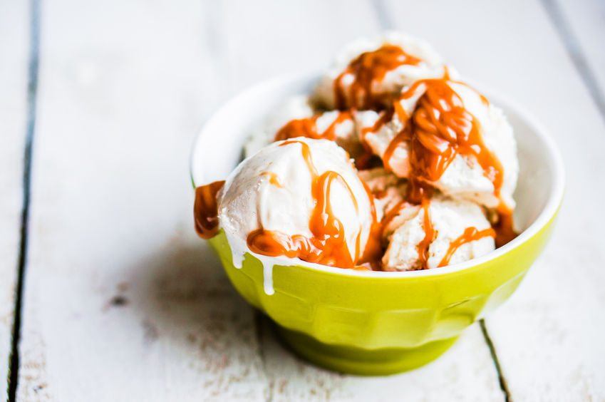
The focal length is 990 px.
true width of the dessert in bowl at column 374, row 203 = 12 centimeters
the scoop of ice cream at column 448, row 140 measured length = 6 centimeters
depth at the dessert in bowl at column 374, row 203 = 33 centimeters
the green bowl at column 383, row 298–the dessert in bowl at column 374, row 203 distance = 4 centimeters
